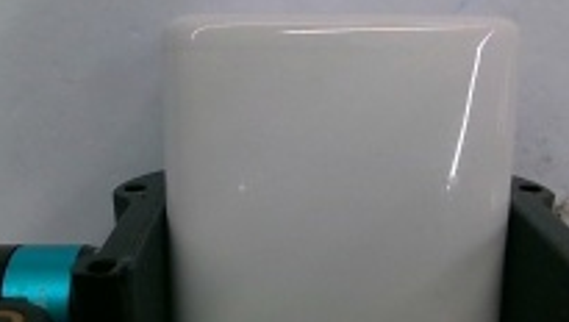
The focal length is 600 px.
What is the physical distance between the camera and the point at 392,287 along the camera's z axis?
0.07 meters

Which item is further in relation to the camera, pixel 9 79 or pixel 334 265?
pixel 9 79

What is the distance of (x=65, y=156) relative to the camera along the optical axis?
4.02 inches

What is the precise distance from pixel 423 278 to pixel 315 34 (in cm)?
3.0

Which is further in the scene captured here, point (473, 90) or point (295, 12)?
point (295, 12)

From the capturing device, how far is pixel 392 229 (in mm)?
69

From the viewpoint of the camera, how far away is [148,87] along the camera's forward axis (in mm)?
101

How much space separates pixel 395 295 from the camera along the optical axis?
0.229 ft

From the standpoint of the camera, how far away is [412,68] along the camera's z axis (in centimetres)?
6.7

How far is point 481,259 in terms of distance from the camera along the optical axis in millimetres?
71

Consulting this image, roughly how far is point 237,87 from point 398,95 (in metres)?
0.02

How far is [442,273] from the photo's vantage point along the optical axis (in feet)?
0.23

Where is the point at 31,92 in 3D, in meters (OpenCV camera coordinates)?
(-0.042, -0.011, 0.101)

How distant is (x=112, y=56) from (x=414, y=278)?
62 millimetres

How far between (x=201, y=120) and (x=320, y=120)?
13mm

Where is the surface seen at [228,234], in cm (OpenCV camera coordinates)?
(-0.6, 0.9, 6.9)

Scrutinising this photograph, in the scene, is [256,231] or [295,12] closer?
[256,231]

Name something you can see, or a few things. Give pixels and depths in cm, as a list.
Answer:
- white plug adapter (337, 190): 6.9 cm
